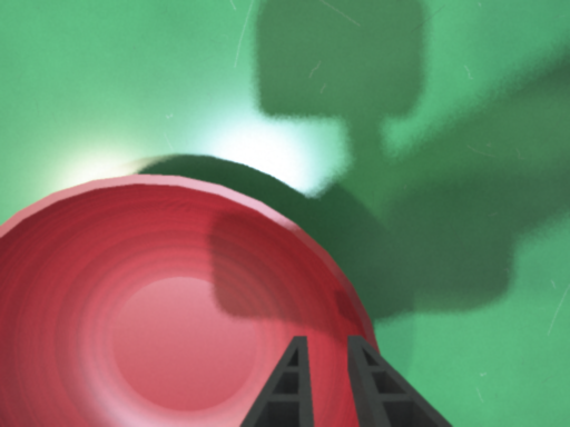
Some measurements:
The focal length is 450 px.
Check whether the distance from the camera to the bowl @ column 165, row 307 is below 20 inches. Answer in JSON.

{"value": true}

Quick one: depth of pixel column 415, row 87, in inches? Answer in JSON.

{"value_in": 7.2}

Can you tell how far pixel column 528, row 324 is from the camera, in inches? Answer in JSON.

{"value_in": 7.9}

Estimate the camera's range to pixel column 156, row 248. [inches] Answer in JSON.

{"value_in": 7.5}

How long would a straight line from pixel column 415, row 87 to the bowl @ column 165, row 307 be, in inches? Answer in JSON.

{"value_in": 5.6}

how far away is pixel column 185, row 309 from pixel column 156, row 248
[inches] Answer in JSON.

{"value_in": 1.2}

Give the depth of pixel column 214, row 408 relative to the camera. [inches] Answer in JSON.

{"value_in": 8.1}

